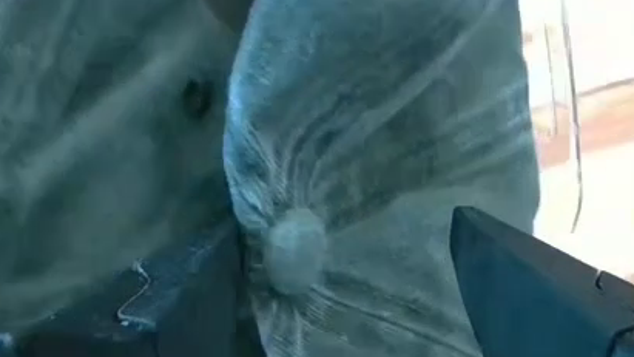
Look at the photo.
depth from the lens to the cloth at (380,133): 10.7 cm
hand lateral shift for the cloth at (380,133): Right: 0.4 cm
